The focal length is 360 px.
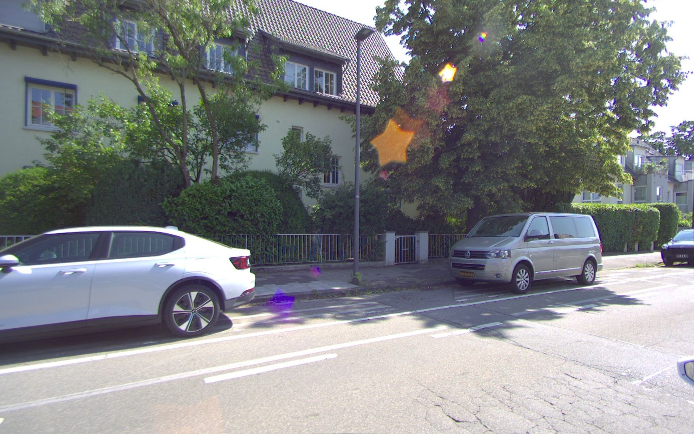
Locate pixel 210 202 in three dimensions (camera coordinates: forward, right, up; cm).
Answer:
(963, -377, 44)

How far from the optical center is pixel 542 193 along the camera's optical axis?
737 inches

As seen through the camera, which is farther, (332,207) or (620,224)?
(620,224)

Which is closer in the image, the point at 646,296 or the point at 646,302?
the point at 646,302

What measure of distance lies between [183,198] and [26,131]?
7.72m

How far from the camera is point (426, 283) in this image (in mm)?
9601

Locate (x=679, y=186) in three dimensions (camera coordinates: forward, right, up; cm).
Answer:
(3734, 3461, 330)

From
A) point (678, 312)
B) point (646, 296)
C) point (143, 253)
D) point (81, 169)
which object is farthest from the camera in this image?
point (81, 169)

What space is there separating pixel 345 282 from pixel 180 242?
4.72 metres

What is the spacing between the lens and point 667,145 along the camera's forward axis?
151ft

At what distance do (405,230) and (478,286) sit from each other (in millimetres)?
5347

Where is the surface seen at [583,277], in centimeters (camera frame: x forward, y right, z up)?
(990, 650, -154)

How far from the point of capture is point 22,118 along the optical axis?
1213 cm

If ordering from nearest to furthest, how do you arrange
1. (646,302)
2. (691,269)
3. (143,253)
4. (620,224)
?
(143,253) < (646,302) < (691,269) < (620,224)

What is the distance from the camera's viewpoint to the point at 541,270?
349 inches

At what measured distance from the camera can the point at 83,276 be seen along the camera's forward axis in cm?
427

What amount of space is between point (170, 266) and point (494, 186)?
1001cm

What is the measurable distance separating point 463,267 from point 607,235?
1694 cm

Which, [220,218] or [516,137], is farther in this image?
[516,137]

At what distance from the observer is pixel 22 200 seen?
8.74 m

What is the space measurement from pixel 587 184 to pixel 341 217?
1227 cm

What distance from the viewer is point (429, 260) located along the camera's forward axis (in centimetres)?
1371

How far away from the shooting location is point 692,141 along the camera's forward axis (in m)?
44.0
